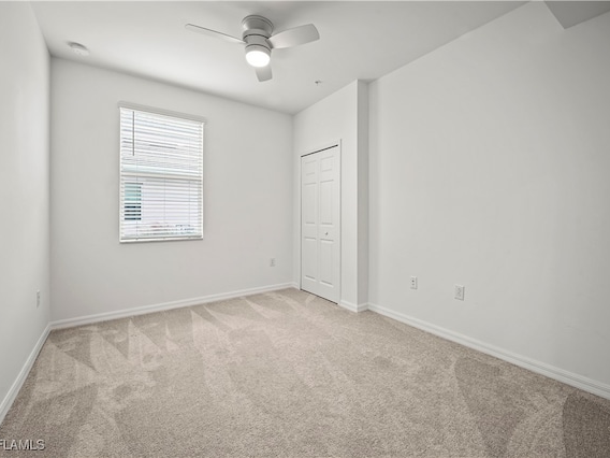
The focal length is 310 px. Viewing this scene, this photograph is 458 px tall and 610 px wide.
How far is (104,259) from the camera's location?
3400 mm

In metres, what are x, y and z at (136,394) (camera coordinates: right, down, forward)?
(-1.04, 1.02, 1.99)

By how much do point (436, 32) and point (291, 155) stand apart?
2563mm

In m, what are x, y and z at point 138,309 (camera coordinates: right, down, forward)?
(-1.86, 0.89, 3.57)

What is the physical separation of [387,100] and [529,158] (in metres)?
1.62

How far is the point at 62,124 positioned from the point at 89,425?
2.82m

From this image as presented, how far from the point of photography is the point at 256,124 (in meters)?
4.40

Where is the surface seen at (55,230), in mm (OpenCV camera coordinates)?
(-2431, 16, 3144)

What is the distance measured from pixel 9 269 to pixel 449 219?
125 inches

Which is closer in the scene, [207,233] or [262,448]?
[262,448]

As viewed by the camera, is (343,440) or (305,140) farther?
(305,140)

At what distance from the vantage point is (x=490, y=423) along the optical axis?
1.65 meters

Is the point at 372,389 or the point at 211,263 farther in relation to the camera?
the point at 211,263

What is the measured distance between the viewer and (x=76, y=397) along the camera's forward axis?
195 centimetres

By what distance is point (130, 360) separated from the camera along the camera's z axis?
2.44m

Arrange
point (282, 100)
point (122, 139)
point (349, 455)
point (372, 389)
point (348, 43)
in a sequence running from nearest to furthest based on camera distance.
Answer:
point (349, 455), point (372, 389), point (348, 43), point (122, 139), point (282, 100)

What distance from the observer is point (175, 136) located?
381cm

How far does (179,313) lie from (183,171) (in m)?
1.67

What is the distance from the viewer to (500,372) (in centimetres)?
219

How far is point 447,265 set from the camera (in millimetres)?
2827

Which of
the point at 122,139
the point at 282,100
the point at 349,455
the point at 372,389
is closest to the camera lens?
the point at 349,455

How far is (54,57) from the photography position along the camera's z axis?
312 centimetres

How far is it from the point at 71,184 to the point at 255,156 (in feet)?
6.89
